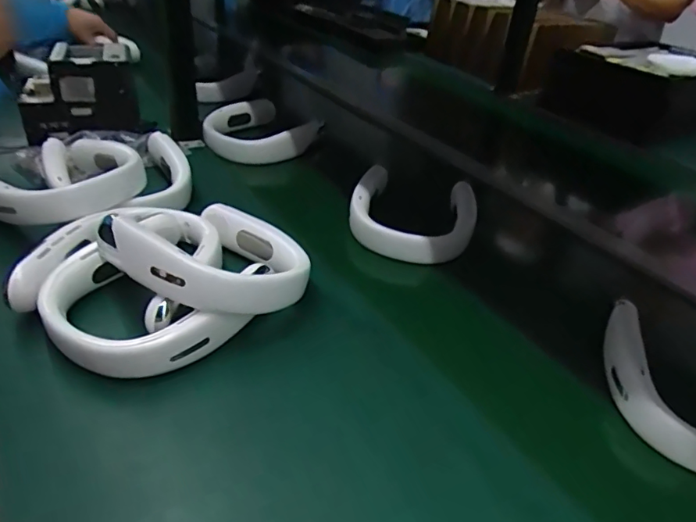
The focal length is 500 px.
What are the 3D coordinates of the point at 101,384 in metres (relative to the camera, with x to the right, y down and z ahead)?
(-0.231, 0.116, 0.469)

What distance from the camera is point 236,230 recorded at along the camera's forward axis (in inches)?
25.08

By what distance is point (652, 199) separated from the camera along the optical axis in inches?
57.39

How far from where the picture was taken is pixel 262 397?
0.487m

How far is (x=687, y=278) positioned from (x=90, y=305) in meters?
1.602

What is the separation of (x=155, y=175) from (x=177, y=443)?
0.524 metres

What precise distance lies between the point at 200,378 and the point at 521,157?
124.5cm

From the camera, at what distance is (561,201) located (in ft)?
5.396

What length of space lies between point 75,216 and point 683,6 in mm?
1840

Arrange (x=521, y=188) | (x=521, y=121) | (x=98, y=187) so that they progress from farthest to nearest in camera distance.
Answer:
(x=521, y=188) → (x=521, y=121) → (x=98, y=187)

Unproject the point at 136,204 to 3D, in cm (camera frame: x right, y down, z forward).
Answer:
(-27.2, -7.3, 64.6)

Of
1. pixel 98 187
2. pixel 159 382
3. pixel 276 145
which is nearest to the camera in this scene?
pixel 159 382

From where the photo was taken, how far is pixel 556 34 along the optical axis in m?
1.422

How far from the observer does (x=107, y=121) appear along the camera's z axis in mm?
852

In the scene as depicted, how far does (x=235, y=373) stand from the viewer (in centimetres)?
49.9

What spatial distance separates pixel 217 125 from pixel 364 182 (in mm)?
374

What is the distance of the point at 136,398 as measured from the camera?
0.452m

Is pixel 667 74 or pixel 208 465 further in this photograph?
pixel 667 74

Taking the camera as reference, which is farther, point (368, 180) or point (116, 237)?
point (368, 180)

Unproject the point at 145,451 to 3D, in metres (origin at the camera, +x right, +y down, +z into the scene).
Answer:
(-0.166, 0.156, 0.411)

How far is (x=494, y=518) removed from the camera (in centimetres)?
46.1

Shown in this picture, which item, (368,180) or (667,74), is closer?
(368,180)

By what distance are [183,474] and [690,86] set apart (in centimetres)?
137.3
